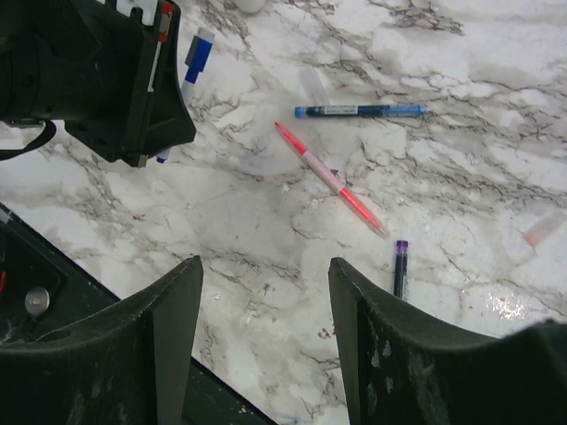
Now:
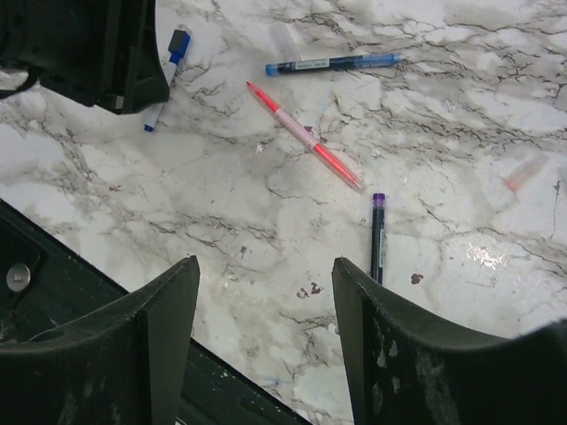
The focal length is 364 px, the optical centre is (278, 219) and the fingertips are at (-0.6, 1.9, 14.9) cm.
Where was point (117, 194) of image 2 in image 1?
[141, 223]
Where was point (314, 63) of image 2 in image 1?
[343, 109]
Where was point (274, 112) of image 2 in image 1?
[301, 153]
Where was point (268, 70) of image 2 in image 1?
[297, 112]
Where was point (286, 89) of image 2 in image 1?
[313, 131]
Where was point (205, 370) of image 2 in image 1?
[224, 404]
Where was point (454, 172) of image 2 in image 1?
[475, 223]
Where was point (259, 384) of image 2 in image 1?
[277, 422]
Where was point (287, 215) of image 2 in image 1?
[311, 256]
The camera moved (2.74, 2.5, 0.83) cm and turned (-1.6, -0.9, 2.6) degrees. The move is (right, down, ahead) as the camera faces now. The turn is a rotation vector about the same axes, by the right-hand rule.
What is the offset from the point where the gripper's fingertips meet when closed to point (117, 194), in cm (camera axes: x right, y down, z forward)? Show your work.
Same point in image 1: (141, 223)
Lens distortion: small
With the camera's turn undone = (141, 223) rotated by (1.6, 0.9, -2.6) degrees = (148, 219)
Shift in x = 148 - 117 = 31 px
Pixels from centre = 148 - 278 = -130 px
Depth = (focal length * move right - pixels from centre * move ahead) / shift = (364 * 2.74 - (-130) * 0.83) / 31 = (997.36 - (-107.9)) / 31 = 1105.26 / 31 = 35.7 cm
Right of the camera = (x - centre x) * depth / focal length = (117 - 278) * 35.7 / 364 = -15.8 cm
Down from the camera = (y - centre y) * depth / focal length = (194 - 219) * 35.7 / 364 = -2.5 cm
Offset = (right, down, depth) - fingertips = (-15.8, -2.5, 35.7) - (-0.6, 1.9, 14.9) = (-15.2, -4.4, 20.8) cm
Between the fingers? no
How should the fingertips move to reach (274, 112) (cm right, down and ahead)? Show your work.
Same point in image 1: (301, 153)
Lens distortion: small
With the camera's turn undone = (301, 153) rotated by (1.6, 0.9, -2.6) degrees = (304, 141)
Shift in x = 304 - 274 = 30 px
Pixels from centre = 304 - 278 = 26 px
Depth = (focal length * move right - pixels from centre * move ahead) / shift = (364 * 2.74 - 26 * 0.83) / 30 = (997.36 - 21.58) / 30 = 975.78 / 30 = 32.5 cm
Right of the camera = (x - centre x) * depth / focal length = (274 - 278) * 32.5 / 364 = -0.4 cm
Down from the camera = (y - centre y) * depth / focal length = (112 - 219) * 32.5 / 364 = -9.6 cm
Offset = (right, down, depth) - fingertips = (-0.4, -9.6, 32.5) - (-0.6, 1.9, 14.9) = (0.2, -11.5, 17.6) cm
Between the fingers? no
